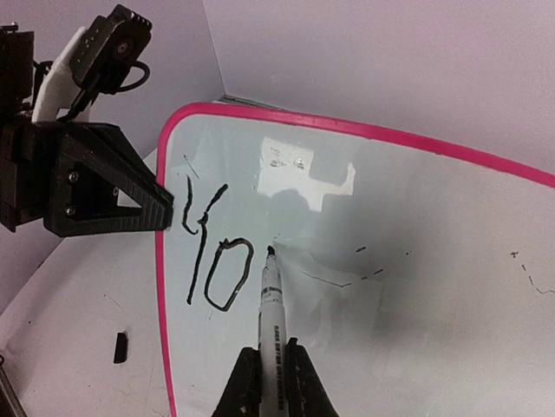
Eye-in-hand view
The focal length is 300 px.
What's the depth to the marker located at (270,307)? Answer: 0.101 m
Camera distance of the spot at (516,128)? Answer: 0.342 m
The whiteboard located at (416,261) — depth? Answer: 0.124 m
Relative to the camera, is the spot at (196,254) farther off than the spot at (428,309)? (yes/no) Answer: yes
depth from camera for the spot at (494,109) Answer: 0.351 m
